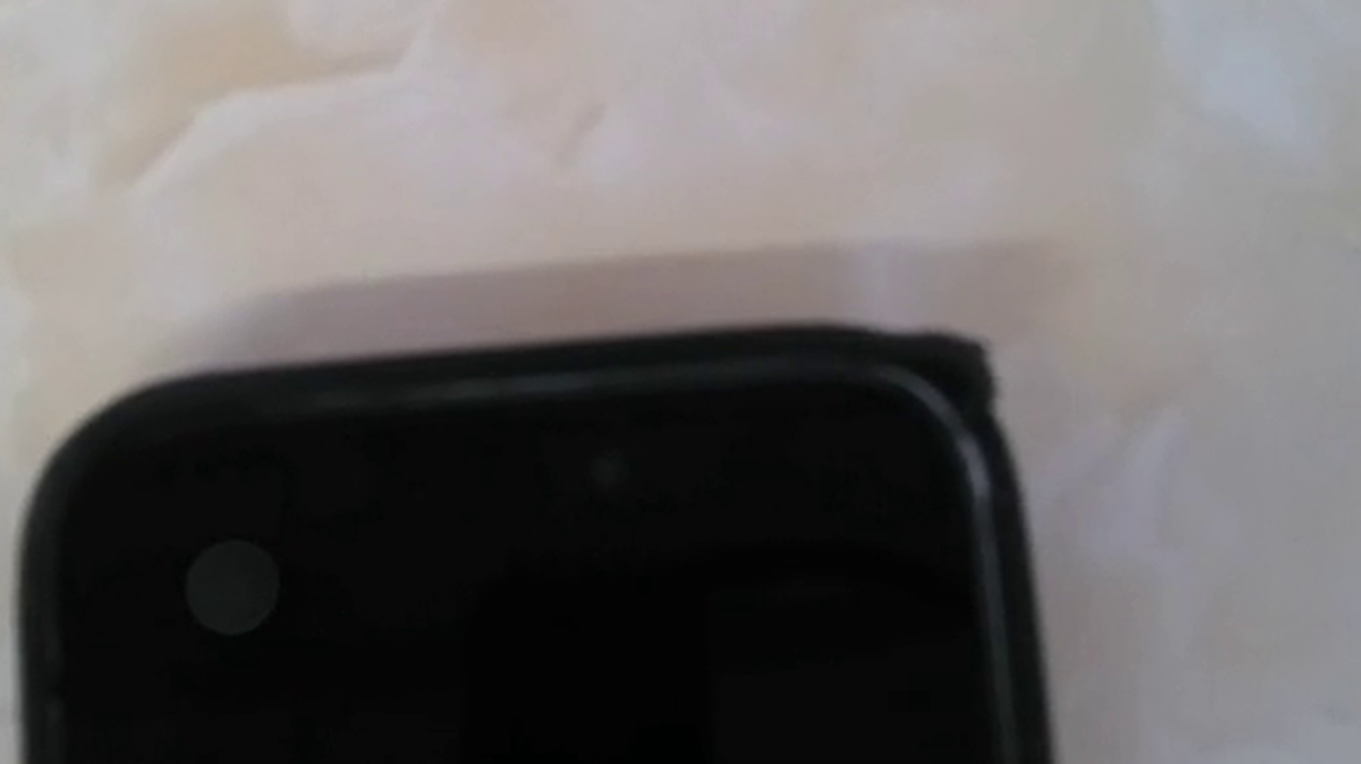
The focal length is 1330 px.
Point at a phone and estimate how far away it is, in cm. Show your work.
Pixel: (556, 694)
Edge pixels: (24, 686), (1040, 686)
Apparent size = 1040 − 24 = 1016 px
Physical size ≈ 7.6 cm
Distance from the camera = focal length × physical size ÷ apparent size = 1330 × 7.6 ÷ 1016 = 9.9 cm
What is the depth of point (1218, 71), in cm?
11.7
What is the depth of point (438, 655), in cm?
9.6
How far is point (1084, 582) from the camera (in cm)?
10.7
